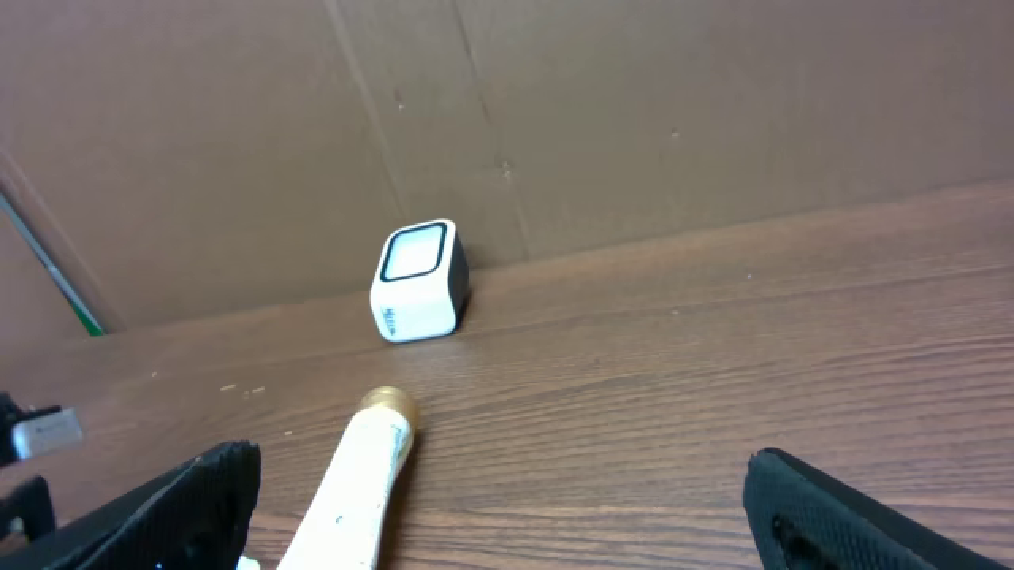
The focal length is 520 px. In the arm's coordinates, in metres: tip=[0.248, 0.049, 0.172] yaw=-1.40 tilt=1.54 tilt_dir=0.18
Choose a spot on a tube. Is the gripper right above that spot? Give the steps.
Tube: pixel (336, 540)
Going straight down, the gripper lands: below the picture
Error right in the picture: about -0.142 m
Error up in the picture: about 0.124 m
Picture right, in the arm's axes = (cos(yaw), sin(yaw)) = (cos(-1.40), sin(-1.40)) = (0.170, -0.985)
Picture up, in the arm's axes = (-sin(yaw), cos(yaw)) = (0.985, 0.170)
Move = error right * picture right + error up * picture up = -0.142 * (0.170, -0.985) + 0.124 * (0.985, 0.170) = (0.098, 0.161) m
New position = tip + move = (0.248, 0.049) + (0.098, 0.161) = (0.346, 0.210) m
Length of the move = sqrt(0.098^2 + 0.161^2) = 0.188 m
Lined up (within 0.02 m)? 0.188 >= 0.02, so no
